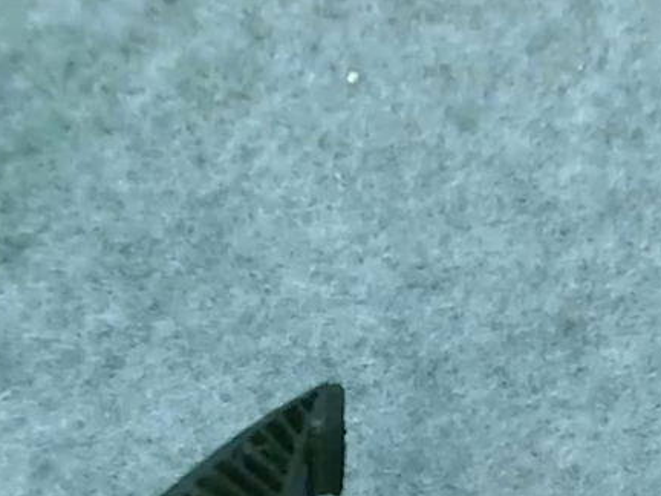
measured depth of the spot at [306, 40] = 0.128 metres.
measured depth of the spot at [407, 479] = 0.144 metres.
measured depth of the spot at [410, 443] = 0.142 metres.
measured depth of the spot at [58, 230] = 0.135 metres.
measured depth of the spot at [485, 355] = 0.138 metres.
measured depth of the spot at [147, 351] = 0.140 metres.
